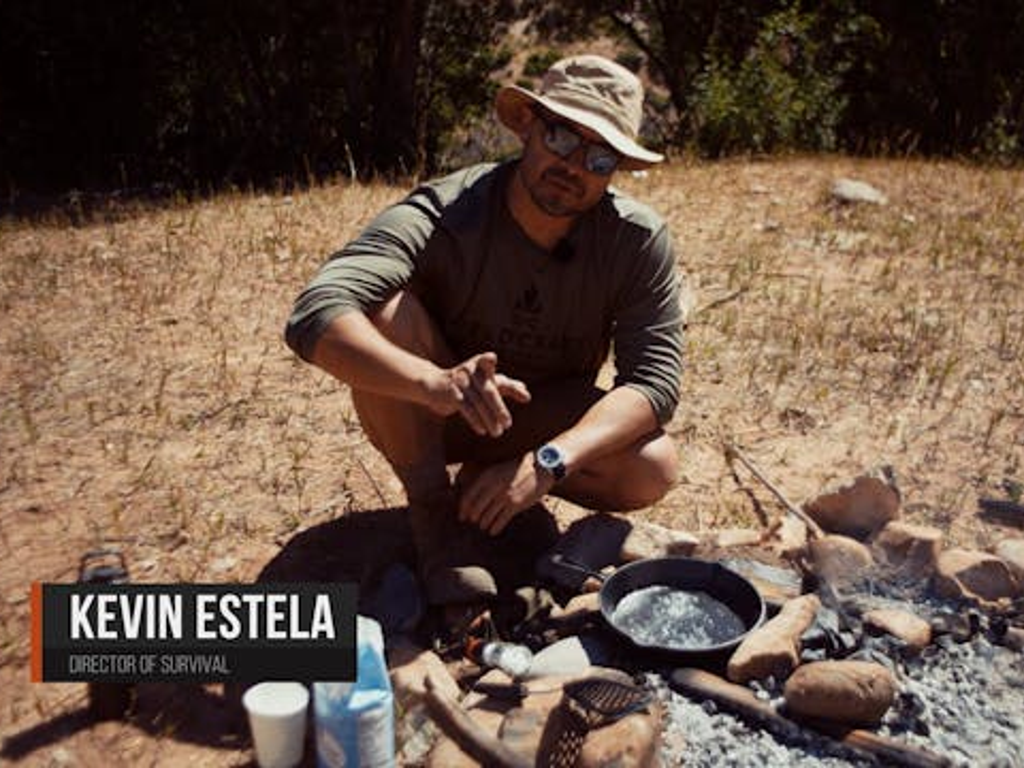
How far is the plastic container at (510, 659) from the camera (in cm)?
274.6
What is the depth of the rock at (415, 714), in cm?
259.8
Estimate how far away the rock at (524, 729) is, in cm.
246.7
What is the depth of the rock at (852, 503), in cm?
342.6
